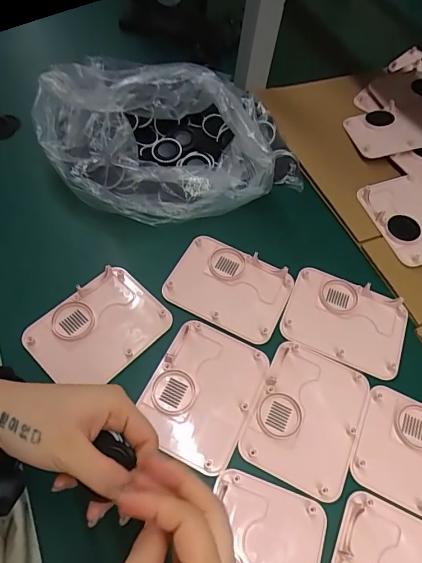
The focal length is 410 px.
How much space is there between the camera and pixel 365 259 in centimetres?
49.4

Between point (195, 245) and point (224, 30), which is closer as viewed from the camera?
point (195, 245)

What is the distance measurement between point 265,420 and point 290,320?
0.344ft

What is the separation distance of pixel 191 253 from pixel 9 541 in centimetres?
35.3

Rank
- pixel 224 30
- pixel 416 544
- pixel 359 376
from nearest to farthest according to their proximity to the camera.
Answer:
pixel 416 544
pixel 359 376
pixel 224 30

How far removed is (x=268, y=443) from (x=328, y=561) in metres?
0.097

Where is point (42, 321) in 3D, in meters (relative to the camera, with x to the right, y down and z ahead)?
(-0.169, 0.040, 0.411)

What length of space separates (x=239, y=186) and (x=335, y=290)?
0.549 ft

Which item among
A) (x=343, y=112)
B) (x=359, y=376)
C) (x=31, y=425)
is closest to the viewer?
(x=31, y=425)

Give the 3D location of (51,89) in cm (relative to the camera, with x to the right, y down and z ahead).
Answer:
(-18.8, -22.7, 48.6)

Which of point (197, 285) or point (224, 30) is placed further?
point (224, 30)

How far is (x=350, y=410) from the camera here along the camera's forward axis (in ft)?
1.294

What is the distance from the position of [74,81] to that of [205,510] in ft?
1.516

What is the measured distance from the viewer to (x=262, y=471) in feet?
1.185

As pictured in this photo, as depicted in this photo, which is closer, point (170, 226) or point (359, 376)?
point (359, 376)

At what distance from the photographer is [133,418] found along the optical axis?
0.930ft

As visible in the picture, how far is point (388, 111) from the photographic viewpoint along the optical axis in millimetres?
607

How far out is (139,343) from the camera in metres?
0.414

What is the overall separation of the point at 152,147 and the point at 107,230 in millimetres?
137

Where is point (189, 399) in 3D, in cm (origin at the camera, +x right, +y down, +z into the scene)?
(-2.0, 11.2, 38.8)

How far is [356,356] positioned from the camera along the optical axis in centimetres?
42.1

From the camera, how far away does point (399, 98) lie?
63.9cm

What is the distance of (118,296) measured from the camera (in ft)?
1.428
